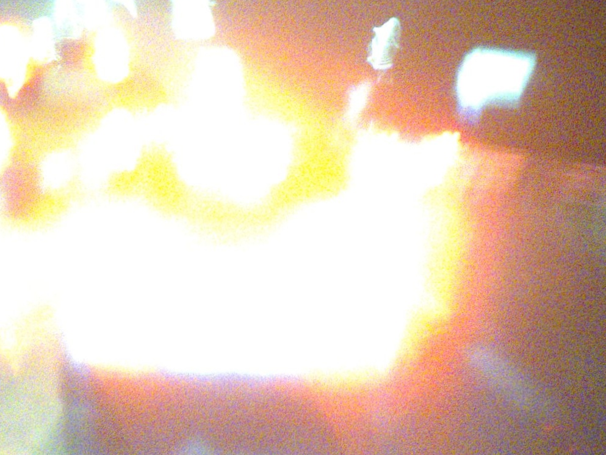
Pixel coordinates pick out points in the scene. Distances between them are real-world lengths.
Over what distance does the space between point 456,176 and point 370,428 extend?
104ft

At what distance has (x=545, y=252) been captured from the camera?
5482 centimetres

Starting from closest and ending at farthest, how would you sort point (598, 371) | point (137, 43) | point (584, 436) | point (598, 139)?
point (584, 436) → point (598, 371) → point (137, 43) → point (598, 139)

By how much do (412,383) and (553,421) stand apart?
4.63 feet

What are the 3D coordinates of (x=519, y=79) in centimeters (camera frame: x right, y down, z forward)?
(565, -384, 5464)

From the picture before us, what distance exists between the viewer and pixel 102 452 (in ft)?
31.7

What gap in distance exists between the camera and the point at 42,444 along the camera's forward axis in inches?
390

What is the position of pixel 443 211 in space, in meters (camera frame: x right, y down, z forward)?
(2.77, -0.32, 41.23)

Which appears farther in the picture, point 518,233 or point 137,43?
point 518,233

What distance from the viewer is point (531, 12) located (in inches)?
2145

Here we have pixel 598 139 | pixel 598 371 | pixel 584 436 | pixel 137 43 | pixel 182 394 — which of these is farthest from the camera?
pixel 598 139

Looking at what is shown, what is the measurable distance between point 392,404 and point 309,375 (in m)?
0.43

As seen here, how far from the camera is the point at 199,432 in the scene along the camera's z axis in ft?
32.5

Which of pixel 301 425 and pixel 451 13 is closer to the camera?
pixel 301 425

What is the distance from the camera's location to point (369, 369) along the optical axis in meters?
9.84

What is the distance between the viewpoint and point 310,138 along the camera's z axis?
10.4 m

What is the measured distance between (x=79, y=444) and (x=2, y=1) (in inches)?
1899

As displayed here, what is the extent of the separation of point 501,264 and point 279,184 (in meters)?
45.1

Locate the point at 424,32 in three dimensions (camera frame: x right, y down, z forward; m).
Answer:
(3.19, -5.09, 54.79)

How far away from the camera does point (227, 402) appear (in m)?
9.78

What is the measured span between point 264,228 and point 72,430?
1327mm

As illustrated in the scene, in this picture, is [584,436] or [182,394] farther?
[584,436]

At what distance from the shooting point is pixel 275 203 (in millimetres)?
9822
